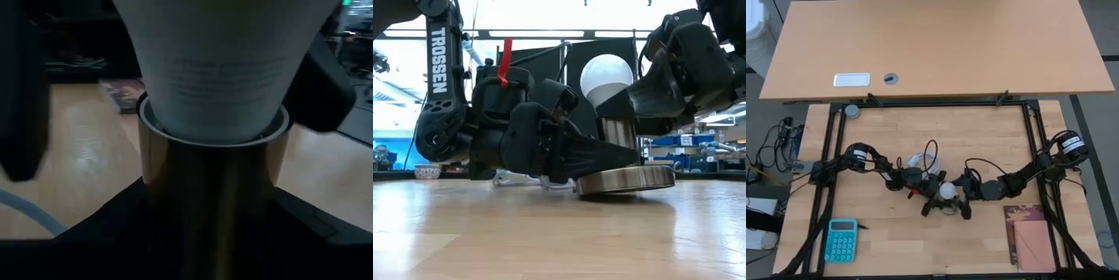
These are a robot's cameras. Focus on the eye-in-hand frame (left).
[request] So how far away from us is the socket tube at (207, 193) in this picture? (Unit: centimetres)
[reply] Close to 6.5 centimetres.
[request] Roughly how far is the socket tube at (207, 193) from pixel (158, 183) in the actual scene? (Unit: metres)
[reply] Approximately 0.014 metres.
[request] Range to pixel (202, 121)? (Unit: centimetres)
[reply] About 5.9 centimetres from the camera.
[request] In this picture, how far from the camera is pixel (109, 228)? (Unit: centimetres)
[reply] About 6.1 centimetres.
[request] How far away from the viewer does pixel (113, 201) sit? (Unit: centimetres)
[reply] 7.8 centimetres from the camera.
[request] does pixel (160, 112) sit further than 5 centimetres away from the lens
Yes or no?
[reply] Yes.
